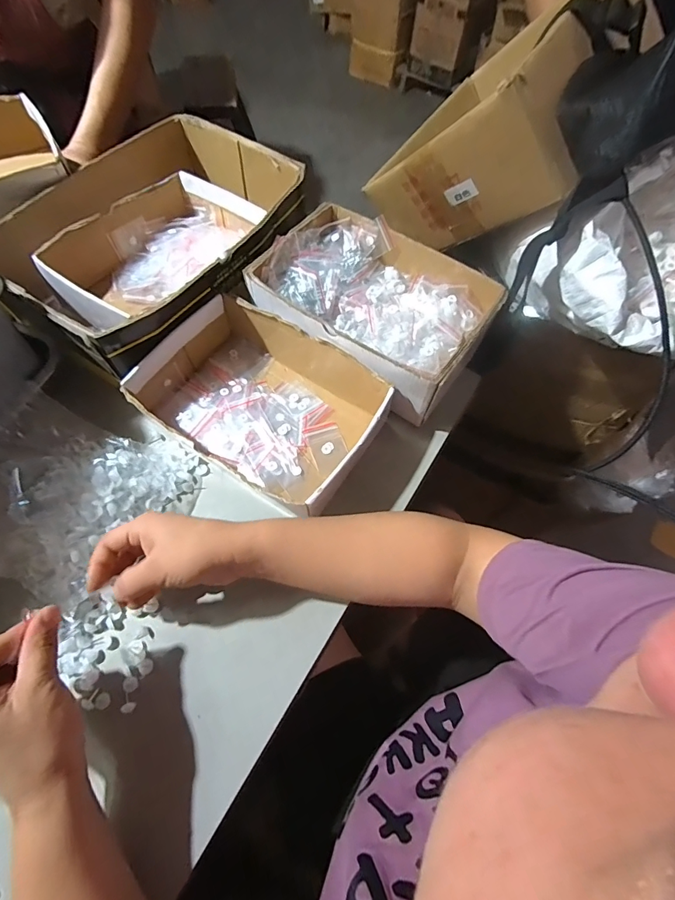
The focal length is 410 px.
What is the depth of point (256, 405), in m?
0.429
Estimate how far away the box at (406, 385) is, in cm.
49.0
